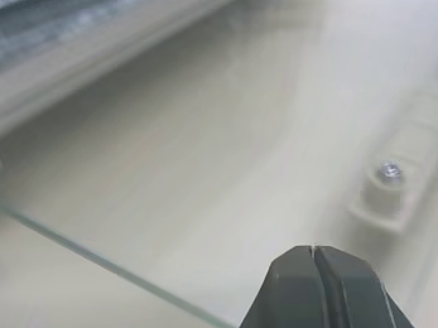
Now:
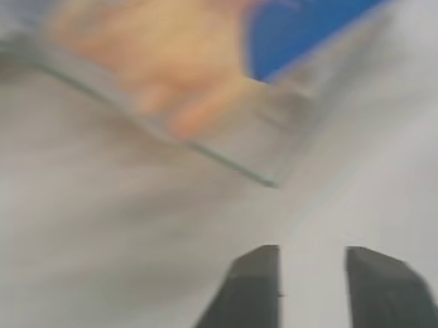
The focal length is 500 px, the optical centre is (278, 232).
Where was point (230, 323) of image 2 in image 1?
on the gripper
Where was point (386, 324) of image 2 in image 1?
on the gripper
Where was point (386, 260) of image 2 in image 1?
on the gripper
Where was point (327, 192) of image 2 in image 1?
out of view
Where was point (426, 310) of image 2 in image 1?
on the gripper
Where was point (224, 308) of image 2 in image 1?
on the gripper
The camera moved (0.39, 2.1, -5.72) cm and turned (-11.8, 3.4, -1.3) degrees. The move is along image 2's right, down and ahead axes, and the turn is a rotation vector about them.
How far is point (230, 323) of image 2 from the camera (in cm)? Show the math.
Match in image 1: it moves with the camera, so can't triangulate
Estimated depth: about 7.3 cm
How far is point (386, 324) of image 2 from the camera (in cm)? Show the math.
Match in image 1: it moves with the camera, so can't triangulate
Estimated depth: about 7.1 cm
